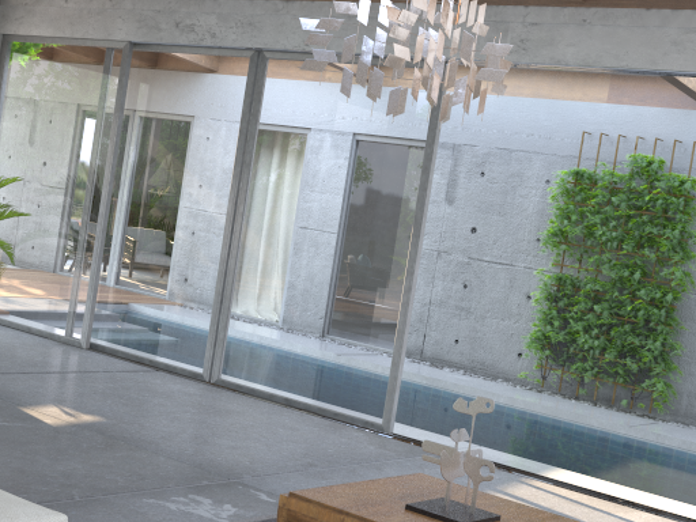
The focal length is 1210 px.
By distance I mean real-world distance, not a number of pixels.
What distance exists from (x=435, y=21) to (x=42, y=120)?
765cm

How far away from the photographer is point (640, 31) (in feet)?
25.0

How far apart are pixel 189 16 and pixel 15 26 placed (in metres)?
2.32

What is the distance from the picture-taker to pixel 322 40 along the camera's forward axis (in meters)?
4.48

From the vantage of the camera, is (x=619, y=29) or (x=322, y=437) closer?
(x=619, y=29)

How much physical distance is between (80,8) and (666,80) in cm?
538

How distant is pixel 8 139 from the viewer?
1156 cm

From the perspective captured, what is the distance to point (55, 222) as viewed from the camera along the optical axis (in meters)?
11.1

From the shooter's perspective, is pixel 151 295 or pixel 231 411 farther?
pixel 151 295

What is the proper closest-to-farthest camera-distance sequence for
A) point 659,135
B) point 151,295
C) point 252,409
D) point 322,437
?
point 322,437
point 252,409
point 151,295
point 659,135

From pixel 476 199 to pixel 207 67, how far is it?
4190 millimetres

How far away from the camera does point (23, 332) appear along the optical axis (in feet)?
36.7

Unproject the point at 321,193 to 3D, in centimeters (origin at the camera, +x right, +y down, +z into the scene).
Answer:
(-20, -52, 930)

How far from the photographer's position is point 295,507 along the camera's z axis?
5039 millimetres

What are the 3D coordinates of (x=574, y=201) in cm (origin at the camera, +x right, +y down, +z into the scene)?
(232, -61, 1232)

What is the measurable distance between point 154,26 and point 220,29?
2.60ft

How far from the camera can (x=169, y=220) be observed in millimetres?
10289

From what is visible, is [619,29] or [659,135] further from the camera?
[659,135]

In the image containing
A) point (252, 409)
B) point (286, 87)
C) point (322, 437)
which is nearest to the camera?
point (322, 437)

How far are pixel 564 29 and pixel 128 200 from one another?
4.41 meters

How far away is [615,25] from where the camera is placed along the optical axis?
7.71 meters

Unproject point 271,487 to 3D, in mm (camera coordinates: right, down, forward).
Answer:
(-421, 1241, 6613)

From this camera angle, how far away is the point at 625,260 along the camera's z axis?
470 inches
